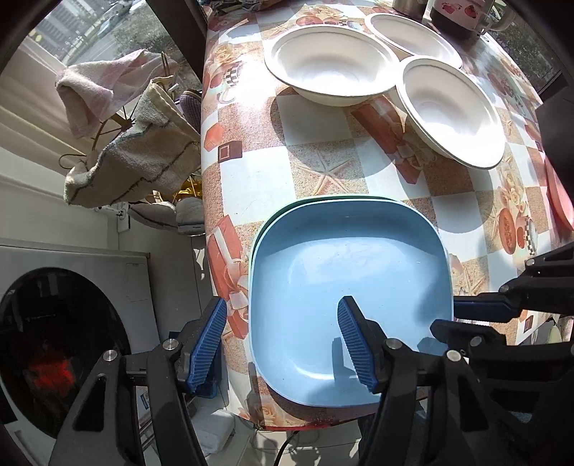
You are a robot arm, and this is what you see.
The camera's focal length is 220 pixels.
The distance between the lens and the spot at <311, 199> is 15 centimetres.
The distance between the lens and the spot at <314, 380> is 15 centimetres.
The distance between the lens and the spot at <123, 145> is 24 centimetres.
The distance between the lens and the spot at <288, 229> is 16 centimetres.
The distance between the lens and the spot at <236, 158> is 18 centimetres.
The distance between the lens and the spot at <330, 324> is 16 centimetres.
